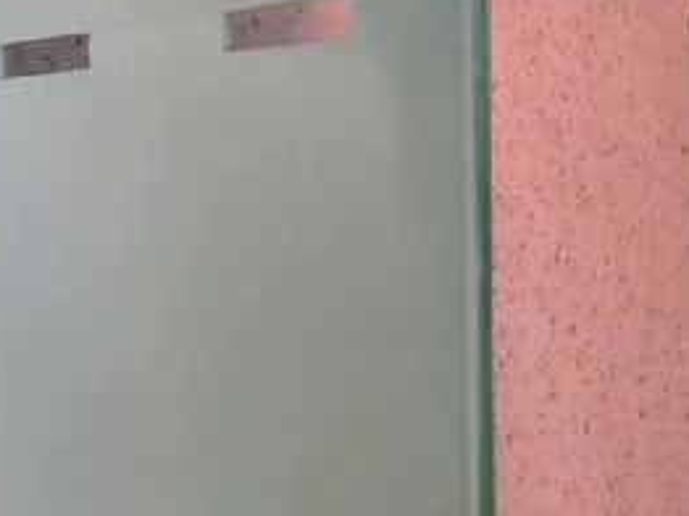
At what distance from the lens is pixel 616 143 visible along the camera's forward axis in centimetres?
39.8

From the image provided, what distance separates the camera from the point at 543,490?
0.362 metres

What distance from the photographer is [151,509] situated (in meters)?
0.174

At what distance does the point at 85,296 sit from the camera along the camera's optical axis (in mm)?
180

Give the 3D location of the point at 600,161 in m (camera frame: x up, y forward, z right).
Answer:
(0.037, 0.389, 0.099)

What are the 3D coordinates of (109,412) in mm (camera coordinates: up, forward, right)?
(-26, 179, -39)

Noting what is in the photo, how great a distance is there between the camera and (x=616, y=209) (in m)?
0.400

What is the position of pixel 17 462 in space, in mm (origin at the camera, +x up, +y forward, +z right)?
(-35, 186, -56)

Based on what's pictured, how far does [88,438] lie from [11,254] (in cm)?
3.4

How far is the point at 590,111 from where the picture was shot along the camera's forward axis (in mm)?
380

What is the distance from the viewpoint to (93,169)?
17.7cm

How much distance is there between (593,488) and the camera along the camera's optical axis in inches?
15.36

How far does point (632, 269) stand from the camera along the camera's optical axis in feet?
1.350

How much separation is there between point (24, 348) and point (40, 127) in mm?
38
